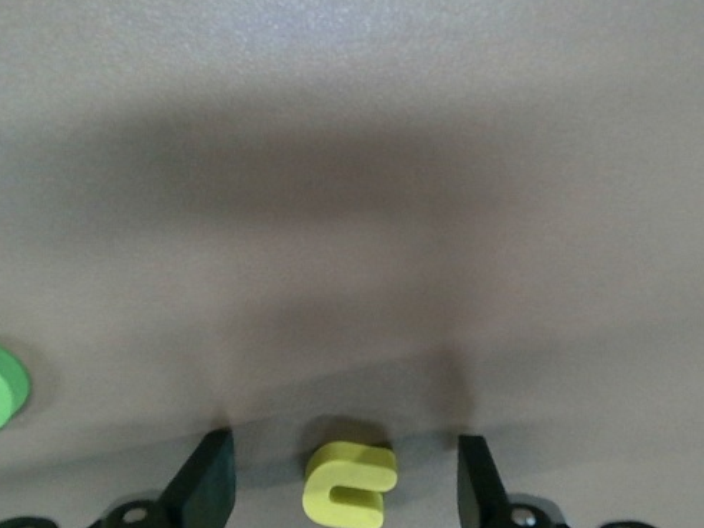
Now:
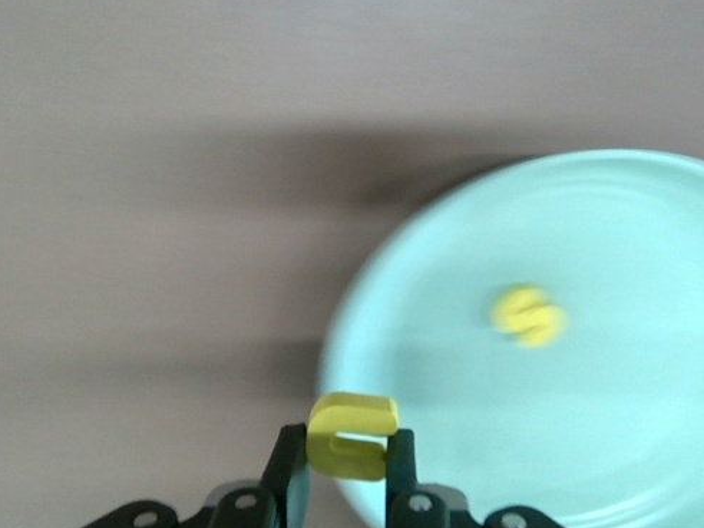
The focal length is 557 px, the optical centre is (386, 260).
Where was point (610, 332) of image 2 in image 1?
out of view
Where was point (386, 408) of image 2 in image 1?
moved
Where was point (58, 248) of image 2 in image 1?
[587, 134]
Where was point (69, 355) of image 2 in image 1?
[585, 317]
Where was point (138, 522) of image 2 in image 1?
on the gripper
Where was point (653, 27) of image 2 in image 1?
out of view
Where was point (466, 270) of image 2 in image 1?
out of view
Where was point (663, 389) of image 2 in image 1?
out of view
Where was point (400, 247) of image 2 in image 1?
out of view
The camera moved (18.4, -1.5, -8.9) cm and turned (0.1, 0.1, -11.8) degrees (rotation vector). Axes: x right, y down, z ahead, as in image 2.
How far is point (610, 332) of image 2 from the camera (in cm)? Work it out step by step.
In image 1: out of view, so can't triangulate
Estimated depth ≈ 22.9 cm
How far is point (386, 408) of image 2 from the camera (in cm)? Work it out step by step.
In image 1: it moved, so can't triangulate
Estimated depth ≈ 14.9 cm
